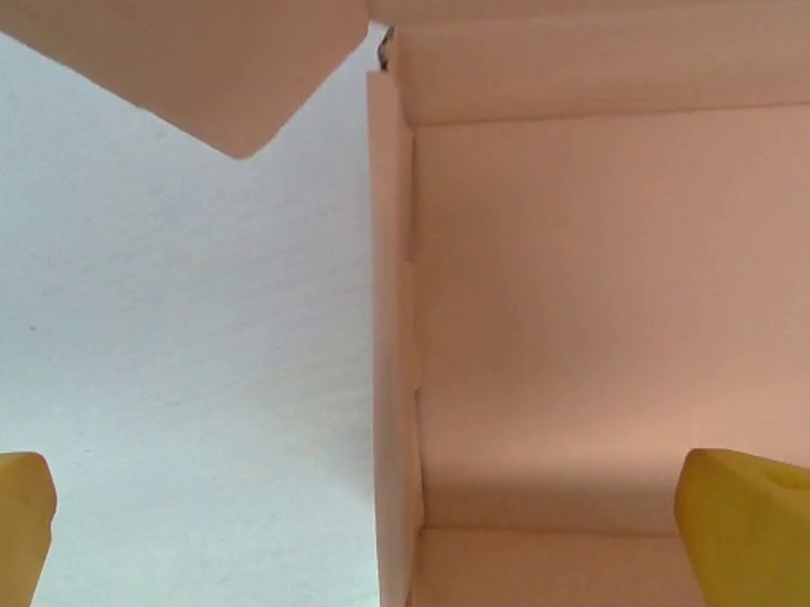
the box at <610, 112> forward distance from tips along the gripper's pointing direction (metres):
0.080
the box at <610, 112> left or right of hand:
right
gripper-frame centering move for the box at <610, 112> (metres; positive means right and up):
(0.061, 0.037)
